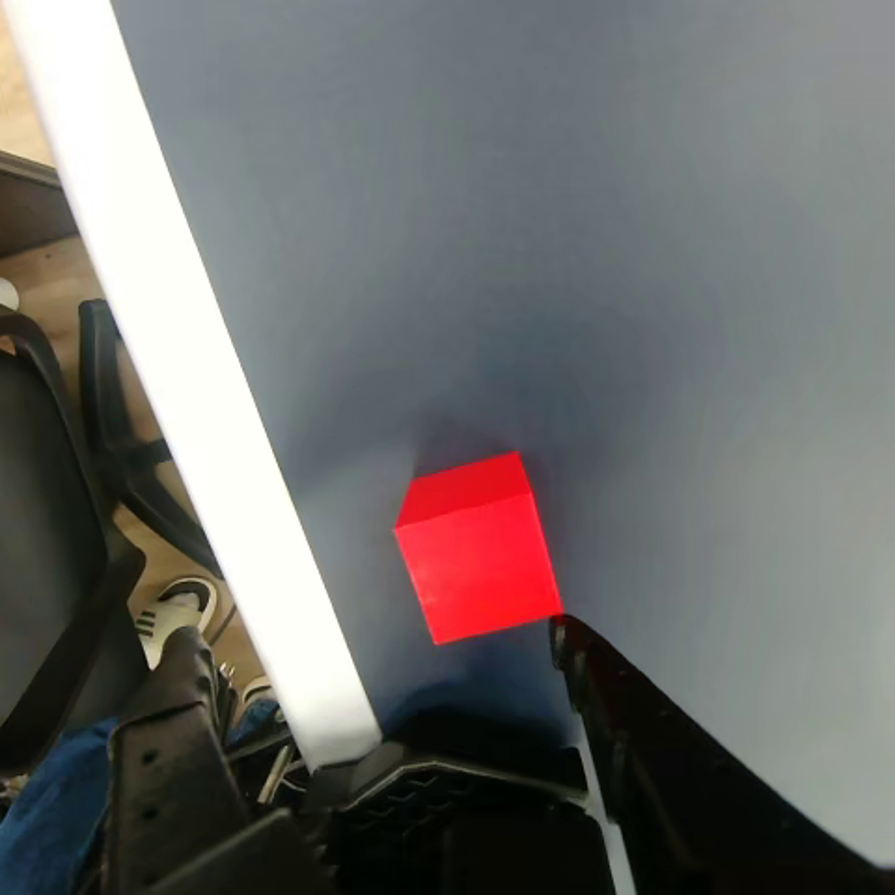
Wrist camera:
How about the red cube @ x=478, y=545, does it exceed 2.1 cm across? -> yes
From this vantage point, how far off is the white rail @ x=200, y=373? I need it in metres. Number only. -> 0.143
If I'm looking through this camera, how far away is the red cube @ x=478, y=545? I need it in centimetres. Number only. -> 11.4
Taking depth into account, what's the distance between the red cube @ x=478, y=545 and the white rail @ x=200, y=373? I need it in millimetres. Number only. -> 102
